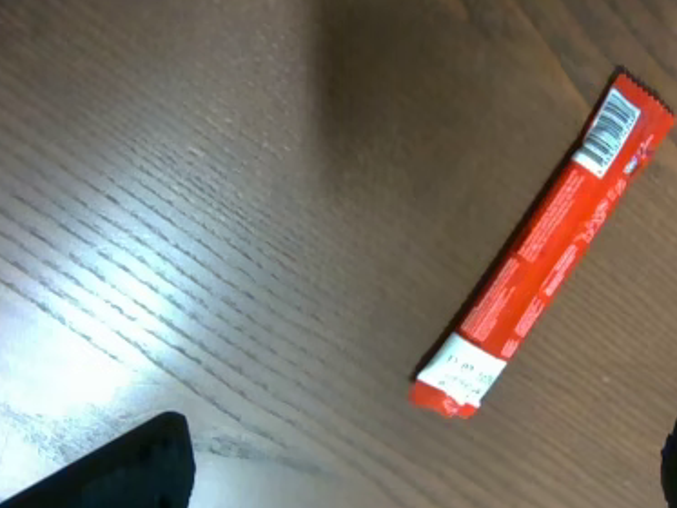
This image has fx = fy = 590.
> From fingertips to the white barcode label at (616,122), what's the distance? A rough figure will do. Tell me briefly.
The distance separating the white barcode label at (616,122) from the fingertips is 18cm.
